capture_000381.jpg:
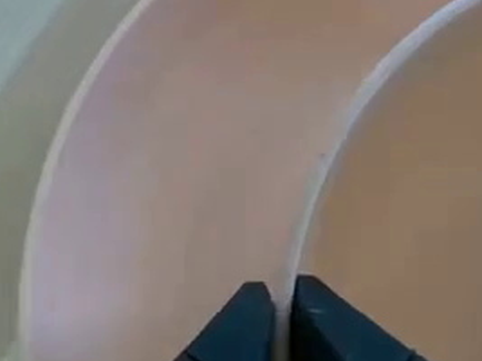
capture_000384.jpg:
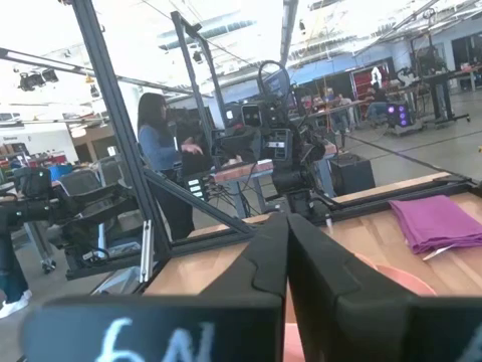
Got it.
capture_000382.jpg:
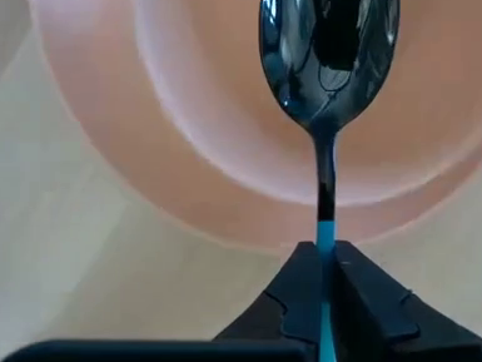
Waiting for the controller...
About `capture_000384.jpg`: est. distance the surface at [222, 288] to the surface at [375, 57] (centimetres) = 508
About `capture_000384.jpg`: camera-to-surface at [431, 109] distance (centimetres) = 453
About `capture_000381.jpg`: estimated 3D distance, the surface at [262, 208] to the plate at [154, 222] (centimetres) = 3
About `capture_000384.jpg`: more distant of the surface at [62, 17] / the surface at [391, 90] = surface at [391, 90]
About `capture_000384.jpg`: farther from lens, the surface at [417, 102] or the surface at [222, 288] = surface at [417, 102]
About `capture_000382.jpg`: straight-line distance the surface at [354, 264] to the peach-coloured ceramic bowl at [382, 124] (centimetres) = 16
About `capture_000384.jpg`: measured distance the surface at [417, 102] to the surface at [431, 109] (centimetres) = 25
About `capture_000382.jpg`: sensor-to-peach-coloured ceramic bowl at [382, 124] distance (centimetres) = 23
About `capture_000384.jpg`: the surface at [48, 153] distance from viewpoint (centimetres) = 459
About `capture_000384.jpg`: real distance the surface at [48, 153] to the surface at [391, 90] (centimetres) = 487
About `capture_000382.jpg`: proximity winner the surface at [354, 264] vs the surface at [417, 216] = surface at [354, 264]
